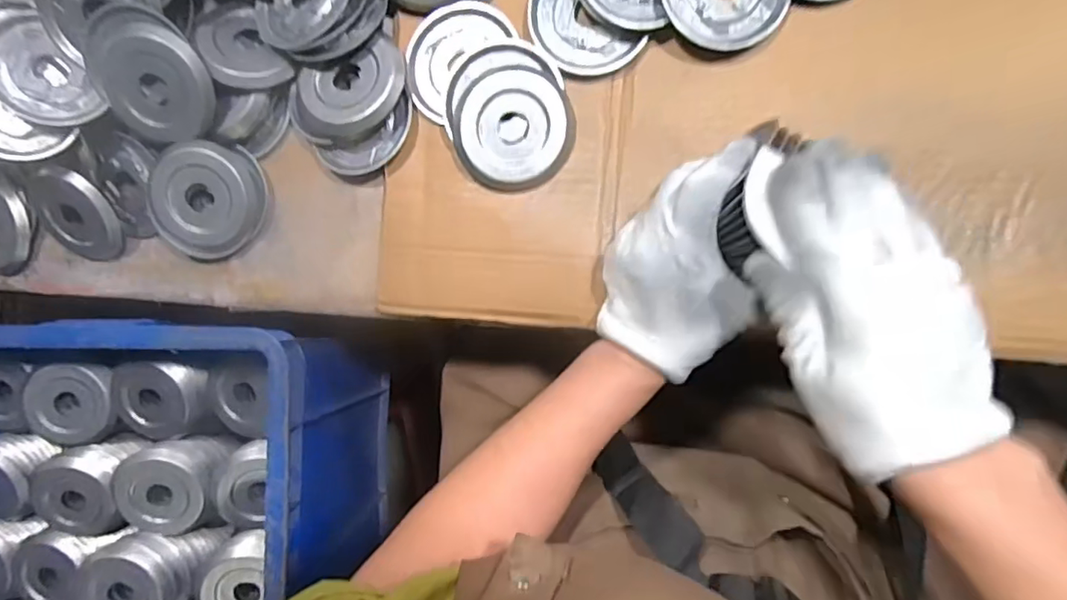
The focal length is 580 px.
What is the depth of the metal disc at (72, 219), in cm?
49.2
